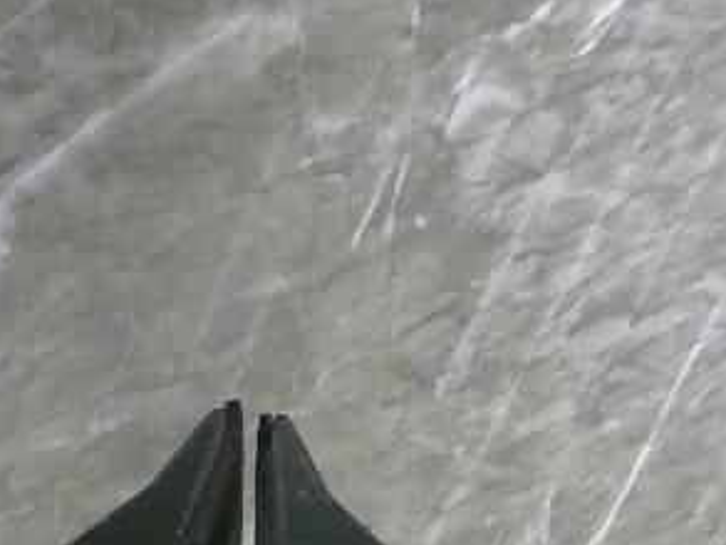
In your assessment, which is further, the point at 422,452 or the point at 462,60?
the point at 422,452

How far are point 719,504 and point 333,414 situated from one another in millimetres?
203

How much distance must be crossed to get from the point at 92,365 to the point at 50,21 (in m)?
0.09

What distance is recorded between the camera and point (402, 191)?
0.27 metres

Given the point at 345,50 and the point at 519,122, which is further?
the point at 519,122

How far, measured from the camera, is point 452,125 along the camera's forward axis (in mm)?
273

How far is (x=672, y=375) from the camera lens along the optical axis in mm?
360

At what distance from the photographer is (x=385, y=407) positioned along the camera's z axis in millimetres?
297

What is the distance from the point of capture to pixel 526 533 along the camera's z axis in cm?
35.2

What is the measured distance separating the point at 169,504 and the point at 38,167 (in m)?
0.14

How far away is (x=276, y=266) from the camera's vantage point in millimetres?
260

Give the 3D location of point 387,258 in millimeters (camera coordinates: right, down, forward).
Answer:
(7, -4, 278)

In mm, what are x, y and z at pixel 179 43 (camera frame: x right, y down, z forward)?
(-43, -53, 226)

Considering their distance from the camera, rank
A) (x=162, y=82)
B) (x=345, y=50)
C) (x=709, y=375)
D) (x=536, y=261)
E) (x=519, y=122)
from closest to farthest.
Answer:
(x=162, y=82)
(x=345, y=50)
(x=519, y=122)
(x=536, y=261)
(x=709, y=375)

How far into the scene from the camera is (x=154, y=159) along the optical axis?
23.3 centimetres

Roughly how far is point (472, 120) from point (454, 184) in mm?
19

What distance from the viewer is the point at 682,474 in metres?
0.39

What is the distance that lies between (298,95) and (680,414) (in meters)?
0.21

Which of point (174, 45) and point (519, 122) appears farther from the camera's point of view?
point (519, 122)

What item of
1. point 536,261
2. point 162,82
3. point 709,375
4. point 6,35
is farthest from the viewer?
point 709,375

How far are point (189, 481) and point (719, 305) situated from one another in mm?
292

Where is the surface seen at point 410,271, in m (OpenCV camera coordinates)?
(0.013, 0.000, 0.284)

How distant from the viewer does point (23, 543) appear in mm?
250
